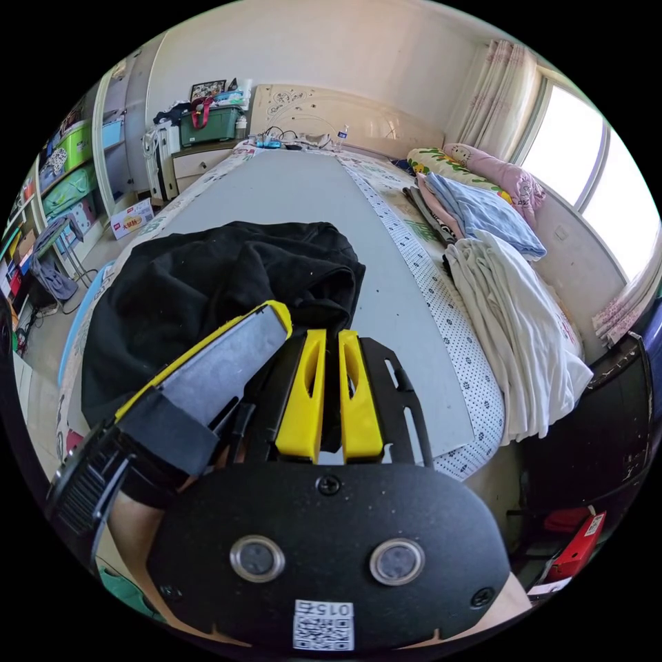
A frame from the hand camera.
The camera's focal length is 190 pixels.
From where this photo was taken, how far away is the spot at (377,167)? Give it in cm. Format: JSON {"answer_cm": 132.2}
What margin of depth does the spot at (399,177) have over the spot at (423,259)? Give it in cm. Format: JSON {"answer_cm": 73.9}
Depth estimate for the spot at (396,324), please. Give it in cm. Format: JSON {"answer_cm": 31.7}
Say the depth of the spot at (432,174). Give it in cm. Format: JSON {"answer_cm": 64.8}
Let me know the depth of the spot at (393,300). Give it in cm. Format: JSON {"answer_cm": 35.0}
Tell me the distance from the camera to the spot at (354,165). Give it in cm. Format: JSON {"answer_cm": 116.5}
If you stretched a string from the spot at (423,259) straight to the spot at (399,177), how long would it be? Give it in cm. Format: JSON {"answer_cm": 134.5}
